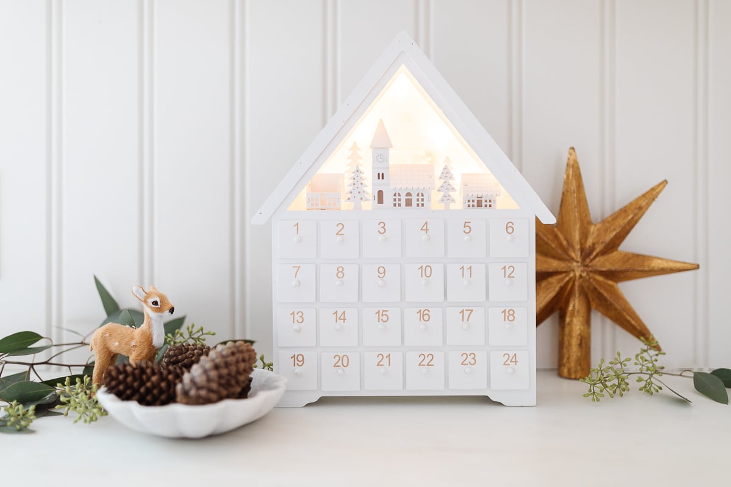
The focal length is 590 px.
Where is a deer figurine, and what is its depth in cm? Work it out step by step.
Pixel: (131, 336)
Edge pixels: (92, 377), (167, 300)
Size in the image = sqrt((167 - 92)^2 + (377 - 300)^2) = 107 px
Physical size ≈ 11.3 cm
Depth = focal length * physical size / size in the image = 590 * 11.3 / 107 = 62.3 cm
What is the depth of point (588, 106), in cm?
78.4
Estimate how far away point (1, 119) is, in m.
0.78
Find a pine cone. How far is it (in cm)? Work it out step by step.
Pixel: (218, 375)
Edge pixels: (178, 401), (256, 352)
Size in the image = sqrt((256 - 178)^2 + (401 - 352)^2) = 92 px
Physical size ≈ 8.3 cm
Depth = focal length * physical size / size in the image = 590 * 8.3 / 92 = 53.2 cm
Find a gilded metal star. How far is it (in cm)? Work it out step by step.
Pixel: (591, 270)
Edge pixels: (575, 152), (577, 377)
Size in the image = sqrt((577 - 575)^2 + (377 - 152)^2) = 225 px
Physical size ≈ 28.8 cm
Depth = focal length * physical size / size in the image = 590 * 28.8 / 225 = 75.5 cm
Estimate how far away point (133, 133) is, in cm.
77.9
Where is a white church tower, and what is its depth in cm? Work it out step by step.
Pixel: (381, 167)
Edge pixels: (381, 119), (381, 207)
Size in the image = 207 - 119 = 88 px
Physical size ≈ 9.7 cm
Depth = focal length * physical size / size in the image = 590 * 9.7 / 88 = 65.0 cm
